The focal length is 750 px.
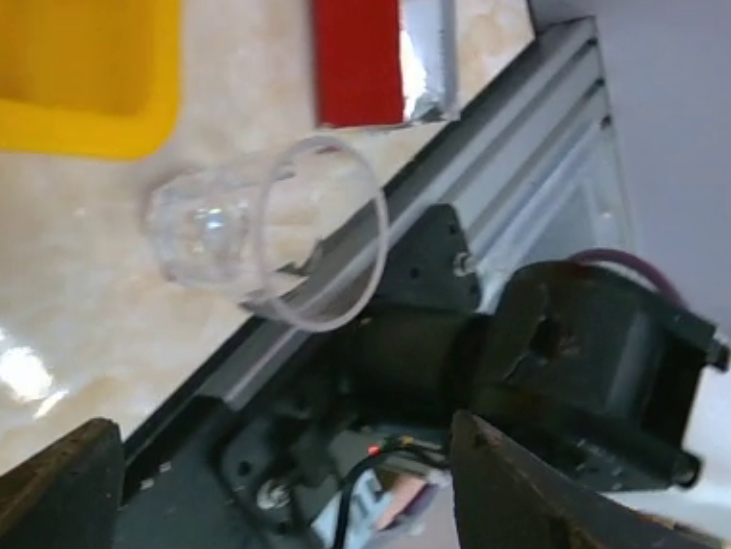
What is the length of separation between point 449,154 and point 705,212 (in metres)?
0.264

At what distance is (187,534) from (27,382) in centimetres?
9.7

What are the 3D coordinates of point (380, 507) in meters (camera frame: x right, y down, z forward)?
(0.008, 0.125, 0.396)

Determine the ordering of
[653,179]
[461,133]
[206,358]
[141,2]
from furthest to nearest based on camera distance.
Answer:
[653,179] > [461,133] > [206,358] > [141,2]

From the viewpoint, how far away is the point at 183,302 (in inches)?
11.56

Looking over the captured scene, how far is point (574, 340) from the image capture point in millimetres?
272

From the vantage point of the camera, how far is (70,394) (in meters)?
0.256

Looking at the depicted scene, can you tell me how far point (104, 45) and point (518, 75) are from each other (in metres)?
0.335

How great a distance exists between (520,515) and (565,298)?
0.185m

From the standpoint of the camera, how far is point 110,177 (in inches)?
10.44

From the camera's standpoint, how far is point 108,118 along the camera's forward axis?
0.195 m

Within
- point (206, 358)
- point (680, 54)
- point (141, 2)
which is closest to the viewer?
point (141, 2)

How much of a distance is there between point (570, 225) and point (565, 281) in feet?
0.885

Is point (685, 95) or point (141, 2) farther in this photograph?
point (685, 95)

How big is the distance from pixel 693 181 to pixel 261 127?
39.0 centimetres

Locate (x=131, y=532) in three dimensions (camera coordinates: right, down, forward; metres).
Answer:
(-0.091, 0.100, 0.276)

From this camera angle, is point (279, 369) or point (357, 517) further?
point (357, 517)

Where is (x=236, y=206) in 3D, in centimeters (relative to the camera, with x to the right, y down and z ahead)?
(-4.2, -2.2, 24.5)

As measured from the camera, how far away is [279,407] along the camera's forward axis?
0.324 meters

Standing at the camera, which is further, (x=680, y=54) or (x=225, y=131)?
(x=680, y=54)

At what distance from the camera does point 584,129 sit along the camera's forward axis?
0.552m

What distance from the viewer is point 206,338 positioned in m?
0.304

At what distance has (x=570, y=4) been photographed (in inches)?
21.71
